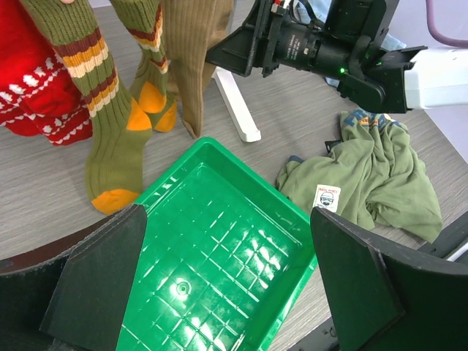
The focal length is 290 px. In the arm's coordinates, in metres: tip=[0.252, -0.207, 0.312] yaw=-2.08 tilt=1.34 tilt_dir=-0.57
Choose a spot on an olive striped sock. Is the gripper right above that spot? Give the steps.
Olive striped sock: pixel (69, 25)
Going straight down, the gripper lands at: (185, 279)
Gap right in the picture ≈ -0.116 m
Gap up in the picture ≈ 0.147 m
Picture right, in the arm's axes = (cos(yaw), sin(yaw)) = (cos(-2.08), sin(-2.08)) = (-0.487, -0.873)
Picture up, in the arm's axes = (-sin(yaw), cos(yaw)) = (0.873, -0.487)
Move = gap right × picture right + gap up × picture up = -0.116 × (-0.487, -0.873) + 0.147 × (0.873, -0.487) = (0.185, 0.030) m
Target = tip + move = (0.252, -0.207) + (0.185, 0.030) = (0.437, -0.177) m
Length of the move = √(0.185² + 0.030²) = 0.187 m
Lined up (within 0.02 m)? 0.187 ≥ 0.02, so no
